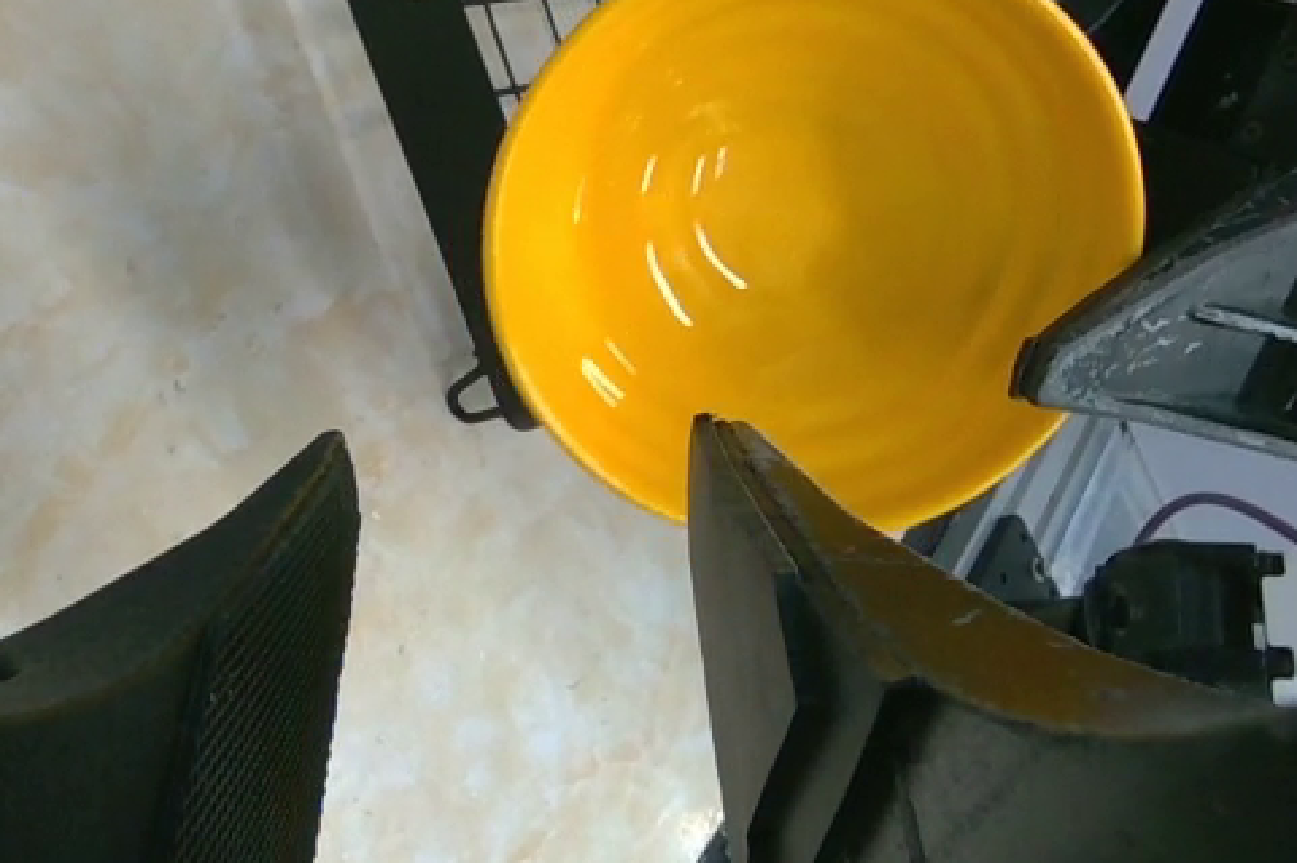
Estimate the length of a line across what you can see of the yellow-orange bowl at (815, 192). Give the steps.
Physical span: about 12.3 cm
Edges: (489, 205), (1141, 238)
Apparent span = sqrt((1141 - 489)^2 + (238 - 205)^2) = 653 px
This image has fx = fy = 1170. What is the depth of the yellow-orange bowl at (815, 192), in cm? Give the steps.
Depth = focal length * physical span / apparent span = 1170 * 12.3 / 653 = 22.0 cm
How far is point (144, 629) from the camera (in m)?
0.083
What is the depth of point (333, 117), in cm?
42.6
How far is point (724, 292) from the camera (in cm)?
24.7
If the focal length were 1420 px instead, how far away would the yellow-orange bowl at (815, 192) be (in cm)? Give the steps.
Depth = focal length * physical span / apparent span = 1420 * 12.3 / 653 = 26.7 cm
